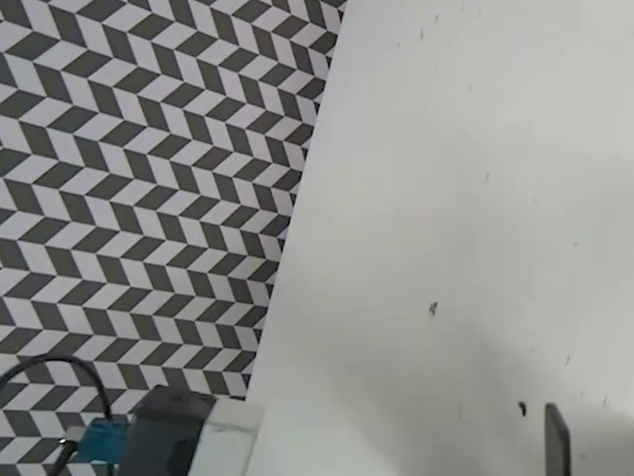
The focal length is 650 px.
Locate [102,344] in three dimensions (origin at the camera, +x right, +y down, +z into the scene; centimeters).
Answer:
(-19.1, 9.5, 72.1)

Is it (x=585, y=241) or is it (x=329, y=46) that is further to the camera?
(x=329, y=46)

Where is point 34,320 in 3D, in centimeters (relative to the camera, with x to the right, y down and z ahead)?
(-24.0, 6.8, 69.5)

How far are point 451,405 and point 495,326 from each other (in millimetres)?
54

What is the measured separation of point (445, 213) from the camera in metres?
0.422

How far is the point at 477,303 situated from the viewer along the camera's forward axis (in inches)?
14.73

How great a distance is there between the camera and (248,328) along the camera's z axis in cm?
76.4

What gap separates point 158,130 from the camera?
0.687m

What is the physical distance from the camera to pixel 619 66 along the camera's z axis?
30.8 cm

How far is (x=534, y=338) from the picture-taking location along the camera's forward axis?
0.325 m

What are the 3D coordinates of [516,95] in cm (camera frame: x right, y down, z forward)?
(12.3, -8.2, 38.1)

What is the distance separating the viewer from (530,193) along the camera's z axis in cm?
35.1

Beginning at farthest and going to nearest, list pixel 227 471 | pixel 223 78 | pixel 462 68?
1. pixel 223 78
2. pixel 462 68
3. pixel 227 471

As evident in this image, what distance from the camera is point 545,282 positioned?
1.067 feet

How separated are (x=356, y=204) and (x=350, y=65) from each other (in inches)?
5.70

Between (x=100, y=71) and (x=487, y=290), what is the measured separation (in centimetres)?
44.1

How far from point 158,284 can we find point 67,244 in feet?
0.284

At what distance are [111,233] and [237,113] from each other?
0.157 metres

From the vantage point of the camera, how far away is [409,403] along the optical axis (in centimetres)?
41.6

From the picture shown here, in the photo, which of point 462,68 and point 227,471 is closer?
point 227,471

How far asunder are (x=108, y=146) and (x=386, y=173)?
0.290 meters

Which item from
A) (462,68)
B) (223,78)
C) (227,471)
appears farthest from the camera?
(223,78)
